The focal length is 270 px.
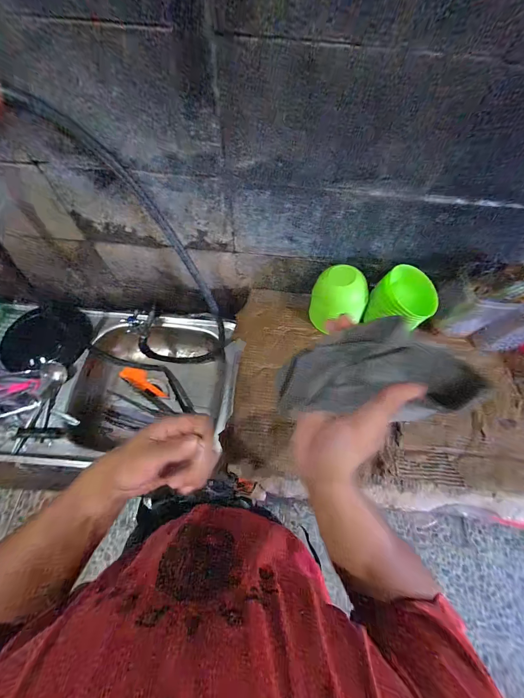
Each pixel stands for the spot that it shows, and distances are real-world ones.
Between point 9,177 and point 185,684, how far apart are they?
724 millimetres

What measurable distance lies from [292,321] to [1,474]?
1.551m

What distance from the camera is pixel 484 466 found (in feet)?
1.577

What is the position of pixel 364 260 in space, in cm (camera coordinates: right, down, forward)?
(20.7, -17.9, 54.7)

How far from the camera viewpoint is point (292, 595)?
1.153 feet

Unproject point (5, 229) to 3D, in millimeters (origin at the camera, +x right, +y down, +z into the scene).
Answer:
(-486, -228, 515)

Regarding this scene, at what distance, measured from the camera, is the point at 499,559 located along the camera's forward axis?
3.917 feet

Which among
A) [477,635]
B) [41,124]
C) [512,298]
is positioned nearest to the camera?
[41,124]

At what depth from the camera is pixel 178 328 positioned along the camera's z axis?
0.793 meters

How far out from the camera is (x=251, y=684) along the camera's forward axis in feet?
0.990

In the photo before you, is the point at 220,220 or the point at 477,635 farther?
the point at 477,635

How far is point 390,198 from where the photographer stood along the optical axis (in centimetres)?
44.3

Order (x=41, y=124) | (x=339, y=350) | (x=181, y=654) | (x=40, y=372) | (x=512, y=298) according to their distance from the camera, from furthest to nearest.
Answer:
(x=40, y=372) > (x=512, y=298) > (x=41, y=124) > (x=181, y=654) > (x=339, y=350)

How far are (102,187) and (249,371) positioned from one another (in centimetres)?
40.4

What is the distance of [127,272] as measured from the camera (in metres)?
0.644

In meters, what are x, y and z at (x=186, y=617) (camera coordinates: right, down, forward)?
(-0.092, 0.325, 0.329)

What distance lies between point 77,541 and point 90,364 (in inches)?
20.75

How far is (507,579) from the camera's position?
1.171 metres

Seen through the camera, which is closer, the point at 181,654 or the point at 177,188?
the point at 181,654

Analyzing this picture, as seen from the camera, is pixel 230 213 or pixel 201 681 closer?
pixel 201 681

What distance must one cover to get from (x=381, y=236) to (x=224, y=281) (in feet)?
1.093

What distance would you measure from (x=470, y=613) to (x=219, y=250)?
5.663 ft

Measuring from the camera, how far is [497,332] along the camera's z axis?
0.550 metres
